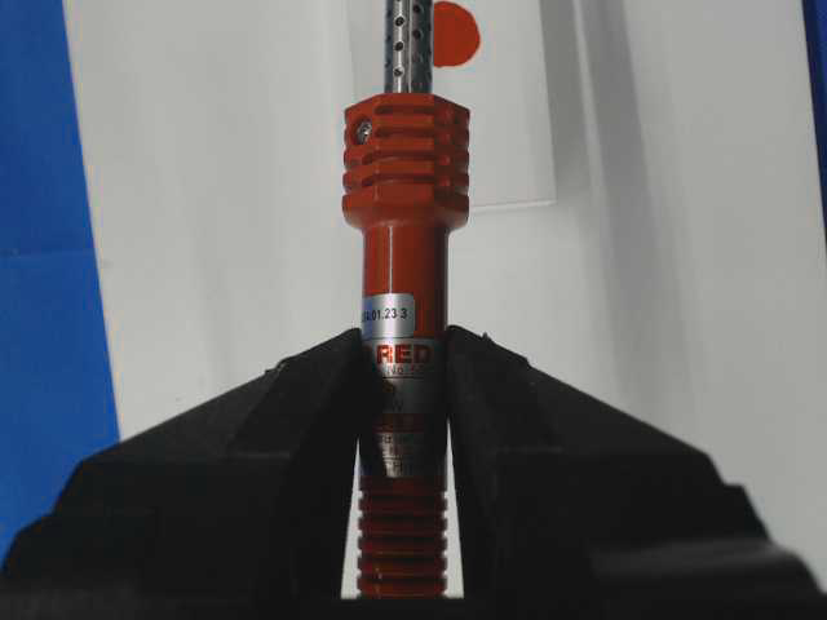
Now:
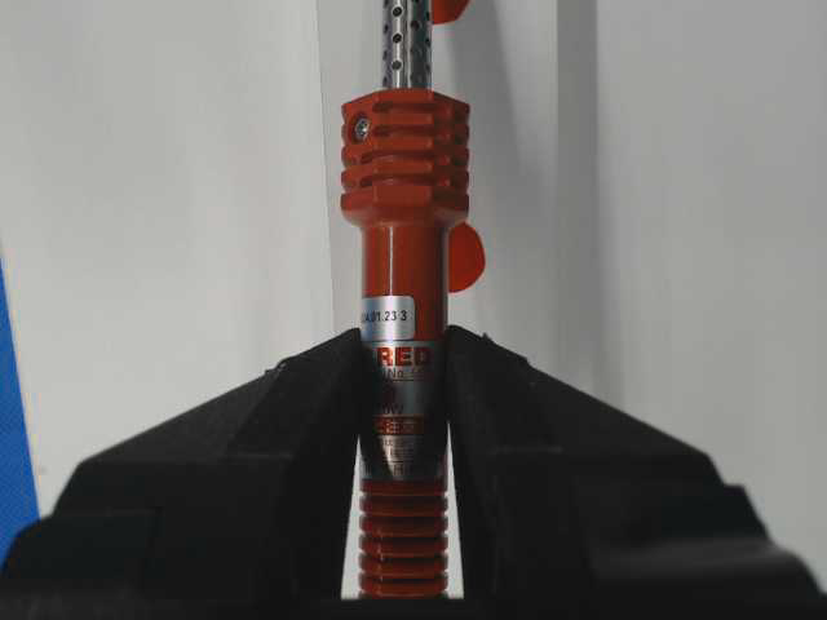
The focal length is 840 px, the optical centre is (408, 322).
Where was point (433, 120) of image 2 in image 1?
moved
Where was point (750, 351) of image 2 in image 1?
[721, 138]
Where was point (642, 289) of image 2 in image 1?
[621, 87]
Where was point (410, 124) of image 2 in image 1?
moved
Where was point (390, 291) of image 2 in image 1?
moved
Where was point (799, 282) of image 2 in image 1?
[757, 75]
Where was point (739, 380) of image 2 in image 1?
[715, 164]
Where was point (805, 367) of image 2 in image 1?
[772, 150]
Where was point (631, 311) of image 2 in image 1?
[613, 107]
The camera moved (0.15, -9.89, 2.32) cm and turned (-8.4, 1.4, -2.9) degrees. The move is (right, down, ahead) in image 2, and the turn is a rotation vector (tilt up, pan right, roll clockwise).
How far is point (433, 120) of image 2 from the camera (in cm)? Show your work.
In image 1: it moved, so can't triangulate
Estimated depth ≈ 15.3 cm
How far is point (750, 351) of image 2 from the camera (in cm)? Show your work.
In image 1: (721, 138)
Lens distortion: small
Without the rotation = (721, 138) rotated by (8.4, -1.4, 2.9) degrees = (723, 23)
Shift in y = 23 - 351 = -328 px
Pixels from centre = 23 - 322 = -299 px
Depth = (focal length · move down - pixels from centre · move ahead) / shift = (840 · (-9.89) - (-299) · 2.32) / (-328) = (-8307.6 - (-693.68)) / (-328) = -7613.92 / (-328) = 23.2 cm
